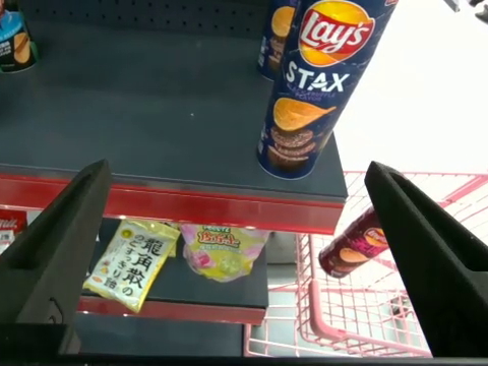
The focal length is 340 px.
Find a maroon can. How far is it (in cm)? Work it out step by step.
Pixel: (356, 247)
Endpoints: (343, 232), (365, 262)
Size in pixels = sqrt((365 - 343)^2 + (262 - 232)^2) = 37 px
Physical size ≈ 5.9 cm
Distance from the camera = focal length * physical size / size in pixels = 340 * 5.9 / 37 = 54.2 cm
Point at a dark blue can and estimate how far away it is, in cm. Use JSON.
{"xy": [338, 25], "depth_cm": 21.8}
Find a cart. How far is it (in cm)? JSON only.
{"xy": [353, 301], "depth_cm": 111.5}
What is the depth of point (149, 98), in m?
0.419
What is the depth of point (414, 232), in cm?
10.1
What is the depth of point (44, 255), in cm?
8.3
